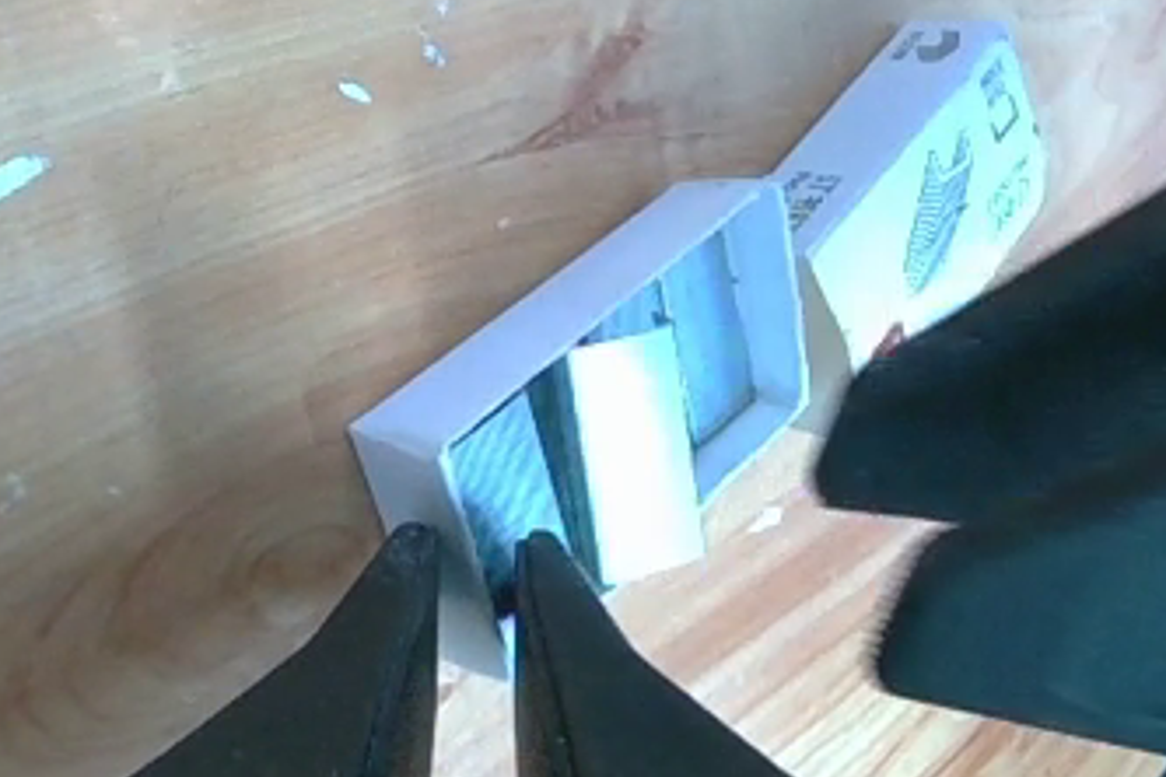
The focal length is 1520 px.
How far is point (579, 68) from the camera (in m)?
0.17
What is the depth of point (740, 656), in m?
0.21
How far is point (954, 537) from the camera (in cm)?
10.4
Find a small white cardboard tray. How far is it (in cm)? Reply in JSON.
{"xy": [432, 488], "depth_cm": 14.6}
